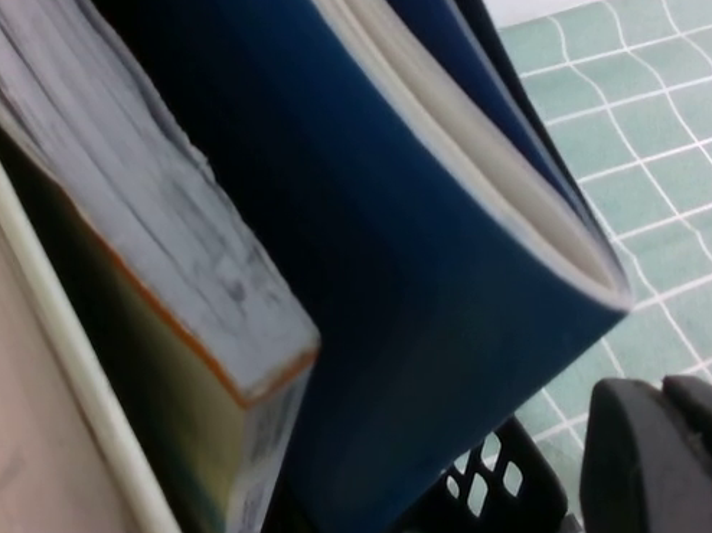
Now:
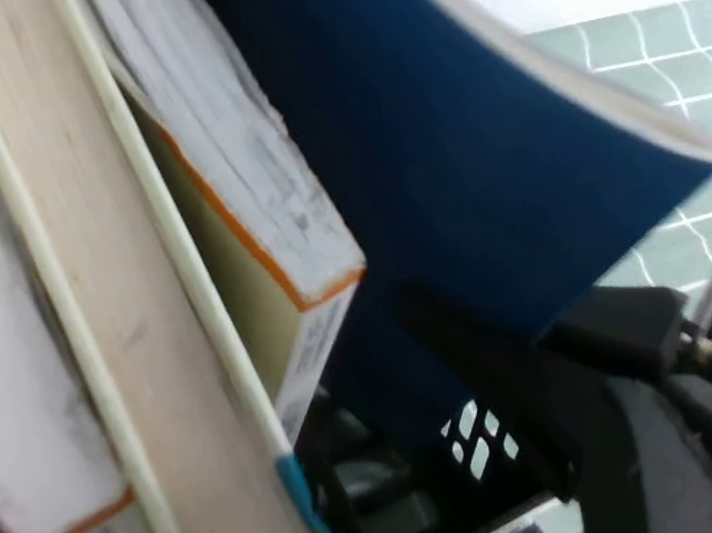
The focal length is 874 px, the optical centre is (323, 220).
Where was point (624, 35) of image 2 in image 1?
[601, 24]
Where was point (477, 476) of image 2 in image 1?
[476, 512]
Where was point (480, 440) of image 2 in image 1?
[477, 475]
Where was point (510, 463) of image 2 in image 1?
[513, 500]
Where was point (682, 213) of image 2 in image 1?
[674, 208]
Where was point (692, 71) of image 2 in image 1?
[674, 58]
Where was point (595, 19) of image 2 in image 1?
[569, 9]
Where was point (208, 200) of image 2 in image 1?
[117, 270]
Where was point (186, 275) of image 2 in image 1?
[79, 383]
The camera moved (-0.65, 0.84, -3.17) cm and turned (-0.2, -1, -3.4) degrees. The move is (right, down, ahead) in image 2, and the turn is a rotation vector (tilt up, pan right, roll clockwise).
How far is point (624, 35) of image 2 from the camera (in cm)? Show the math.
Match in image 1: (601, 24)
Lens distortion: small
Without the rotation = (601, 24) rotated by (0.2, 1, 3.4) degrees = (629, 37)
Shift in x = 629 - 624 = 5 px, too small to triangulate
Depth: about 63.1 cm
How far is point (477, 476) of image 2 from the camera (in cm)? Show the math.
Match in image 1: (476, 512)
Lens distortion: small
Without the rotation = (476, 512) rotated by (0.2, 1, 3.4) degrees = (474, 519)
Shift in y = 519 - 476 = 43 px
Pixels from centre = 519 - 220 = 299 px
Depth = (focal length * move down - pixels from centre * move ahead) / shift = (874 * 0.84 - 299 * (-3.17)) / 43 = (734.16 - (-947.83)) / 43 = 1681.99 / 43 = 39.1 cm
